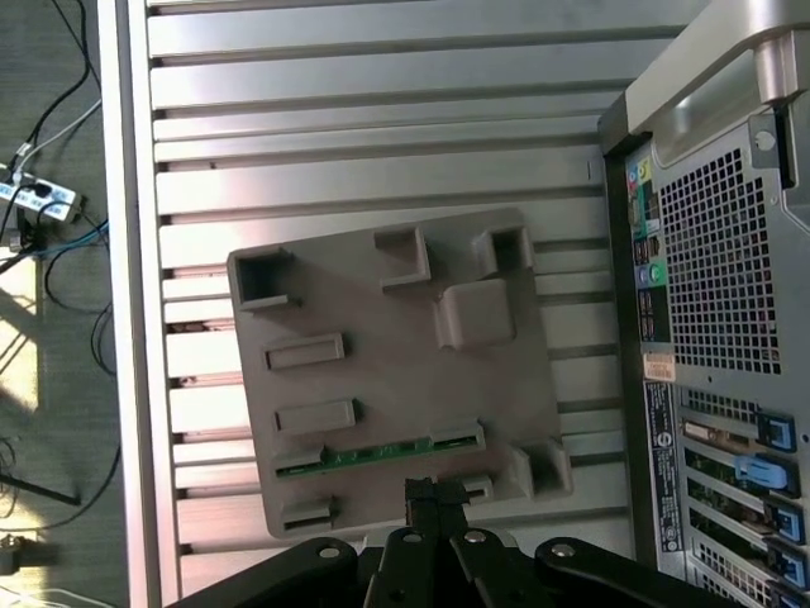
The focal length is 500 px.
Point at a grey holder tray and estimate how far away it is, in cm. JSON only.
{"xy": [392, 342], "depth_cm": 35.9}
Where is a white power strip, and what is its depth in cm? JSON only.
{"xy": [27, 199], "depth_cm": 115.2}
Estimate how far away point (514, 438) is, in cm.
35.9
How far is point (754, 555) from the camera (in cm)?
26.9
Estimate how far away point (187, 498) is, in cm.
36.4
